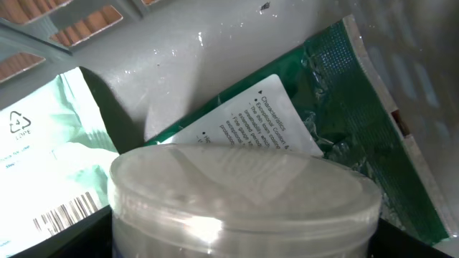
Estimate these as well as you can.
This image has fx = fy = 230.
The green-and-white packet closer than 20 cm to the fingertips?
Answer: yep
